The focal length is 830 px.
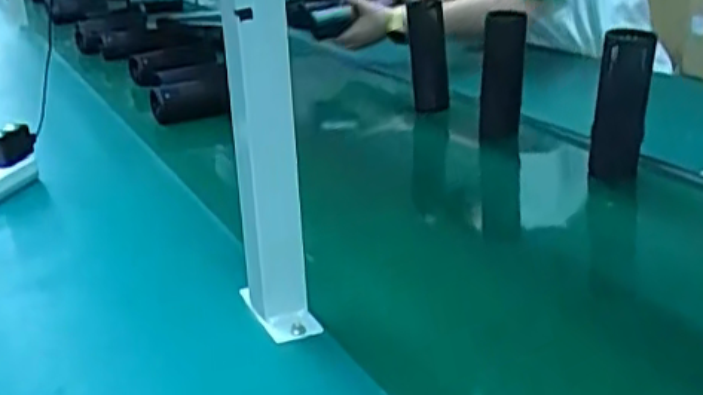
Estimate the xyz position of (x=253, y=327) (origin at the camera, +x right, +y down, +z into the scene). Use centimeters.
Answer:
(-7.9, 10.5, 66.3)

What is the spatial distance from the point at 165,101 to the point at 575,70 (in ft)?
2.671

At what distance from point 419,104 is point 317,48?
32.9 centimetres

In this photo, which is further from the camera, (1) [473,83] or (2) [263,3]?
(1) [473,83]

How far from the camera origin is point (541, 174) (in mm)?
1559

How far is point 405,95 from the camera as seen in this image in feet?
5.286

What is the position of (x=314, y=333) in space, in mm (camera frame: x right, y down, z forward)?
(-29, 106, 647)

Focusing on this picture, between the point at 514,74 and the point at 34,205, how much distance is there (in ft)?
2.073

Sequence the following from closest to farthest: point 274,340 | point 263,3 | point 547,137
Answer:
point 263,3 < point 274,340 < point 547,137

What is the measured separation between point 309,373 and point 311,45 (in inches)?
38.72

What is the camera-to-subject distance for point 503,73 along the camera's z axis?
42.94 inches

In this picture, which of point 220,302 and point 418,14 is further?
point 418,14

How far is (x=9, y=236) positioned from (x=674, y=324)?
744 mm

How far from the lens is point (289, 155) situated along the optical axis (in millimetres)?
654

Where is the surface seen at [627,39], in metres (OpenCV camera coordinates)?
(0.304, -0.174, 0.924)

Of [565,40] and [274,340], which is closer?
[274,340]

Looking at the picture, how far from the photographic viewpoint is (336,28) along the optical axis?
5.114 ft

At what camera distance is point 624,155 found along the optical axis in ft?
3.157

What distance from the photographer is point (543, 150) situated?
1525 millimetres

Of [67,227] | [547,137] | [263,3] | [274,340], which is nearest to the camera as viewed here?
[263,3]

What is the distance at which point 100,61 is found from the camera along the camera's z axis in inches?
69.97

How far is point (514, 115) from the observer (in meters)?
1.116

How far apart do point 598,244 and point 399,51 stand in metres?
0.680
